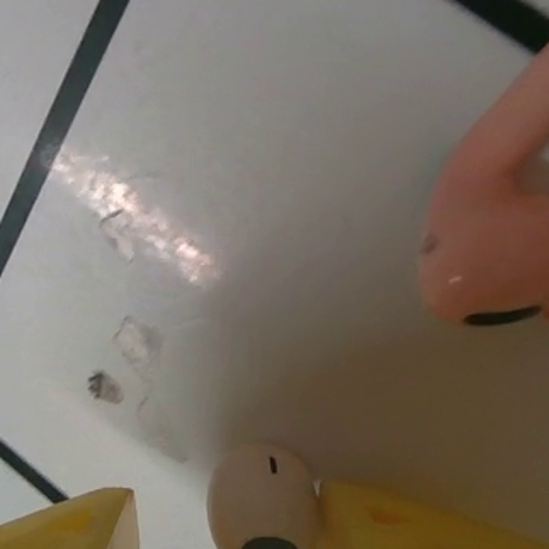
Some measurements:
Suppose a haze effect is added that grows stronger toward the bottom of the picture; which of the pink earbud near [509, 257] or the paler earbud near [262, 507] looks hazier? The paler earbud.
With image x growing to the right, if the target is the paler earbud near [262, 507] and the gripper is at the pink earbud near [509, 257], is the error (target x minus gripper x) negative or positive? Negative.
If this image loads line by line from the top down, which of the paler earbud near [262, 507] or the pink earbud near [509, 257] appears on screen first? The pink earbud.
